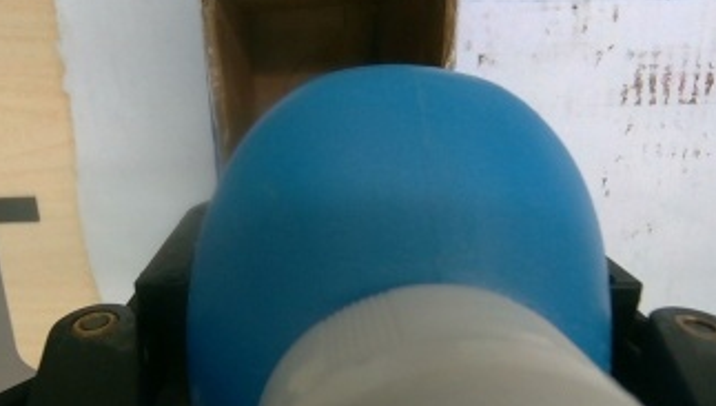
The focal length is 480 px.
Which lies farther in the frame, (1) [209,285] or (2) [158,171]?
(2) [158,171]

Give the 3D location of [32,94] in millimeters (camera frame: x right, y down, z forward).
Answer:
(-249, -83, 346)

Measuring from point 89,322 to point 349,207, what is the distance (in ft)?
0.156

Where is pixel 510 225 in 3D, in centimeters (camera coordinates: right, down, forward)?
(2.4, 0.4, 8.0)

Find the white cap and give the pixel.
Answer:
(446,389)

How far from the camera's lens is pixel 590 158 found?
0.396 metres

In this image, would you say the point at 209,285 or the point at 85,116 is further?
the point at 85,116

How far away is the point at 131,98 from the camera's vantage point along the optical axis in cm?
34.5

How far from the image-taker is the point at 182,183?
0.365 m

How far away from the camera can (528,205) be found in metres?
0.082

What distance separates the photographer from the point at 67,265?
0.382 m

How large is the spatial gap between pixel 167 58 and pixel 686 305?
478 millimetres

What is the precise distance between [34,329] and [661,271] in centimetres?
54.3

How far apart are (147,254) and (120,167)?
72 mm

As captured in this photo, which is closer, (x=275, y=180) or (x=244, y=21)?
(x=275, y=180)

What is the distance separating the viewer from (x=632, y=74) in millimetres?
381

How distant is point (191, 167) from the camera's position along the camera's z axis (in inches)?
14.27

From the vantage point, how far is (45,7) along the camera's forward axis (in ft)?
1.084
